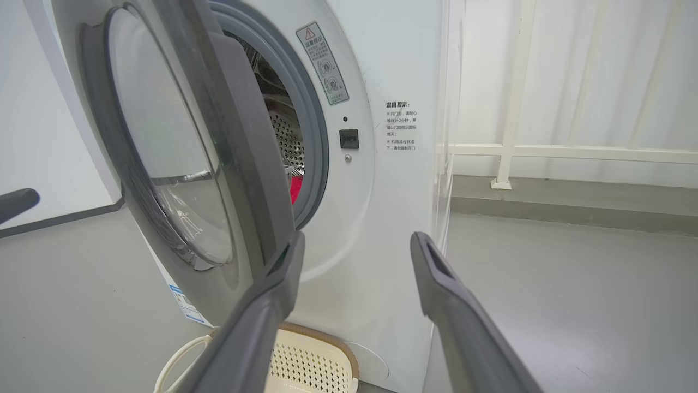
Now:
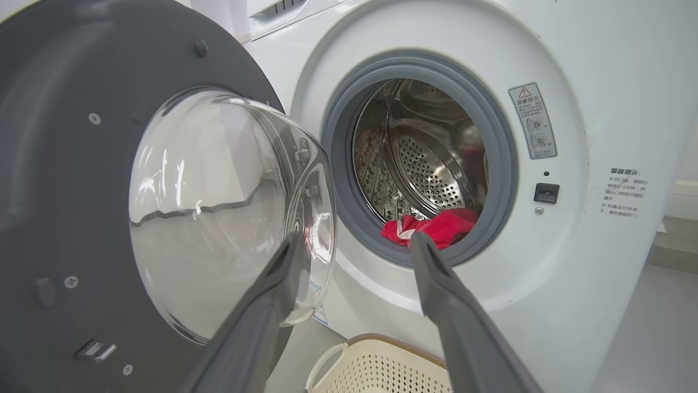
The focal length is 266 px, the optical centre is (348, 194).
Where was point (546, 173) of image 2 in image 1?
[345, 119]
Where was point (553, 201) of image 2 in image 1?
[356, 146]
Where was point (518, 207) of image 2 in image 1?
[332, 157]
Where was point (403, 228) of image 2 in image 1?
hidden
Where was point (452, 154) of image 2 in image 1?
hidden
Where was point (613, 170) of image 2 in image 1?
[388, 104]
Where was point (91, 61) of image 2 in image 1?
out of view
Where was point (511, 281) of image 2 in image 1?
[343, 235]
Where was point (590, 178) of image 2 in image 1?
[373, 116]
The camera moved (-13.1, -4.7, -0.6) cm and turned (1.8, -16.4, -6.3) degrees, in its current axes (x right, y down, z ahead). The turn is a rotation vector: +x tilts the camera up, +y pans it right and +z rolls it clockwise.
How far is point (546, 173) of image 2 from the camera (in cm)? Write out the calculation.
Match in image 1: (345, 119)
Lens distortion: small
Corrected for the turn = (345, 119) rotated by (-1.8, 16.4, 6.3) degrees = (431, 129)
Parallax in x = 431 − 546 = -115 px
Pixels from centre = 431 − 348 = 83 px
Depth = (focal length × move right − pixels from centre × move ahead) / parallax = (266 × (-13.1) − 83 × (-0.6)) / (-115) = (-3484.6 − (-49.8)) / (-115) = -3434.8 / (-115) = 29.9 cm
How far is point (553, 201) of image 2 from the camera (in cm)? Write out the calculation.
Match in image 1: (356, 146)
Lens distortion: small
Corrected for the turn = (356, 146) rotated by (-1.8, 16.4, 6.3) degrees = (440, 158)
Parallax in x = 440 − 553 = -113 px
Pixels from centre = 440 − 348 = 92 px
Depth = (focal length × move right − pixels from centre × move ahead) / parallax = (266 × (-13.1) − 92 × (-0.6)) / (-113) = (-3484.6 − (-55.2)) / (-113) = -3429.4 / (-113) = 30.3 cm
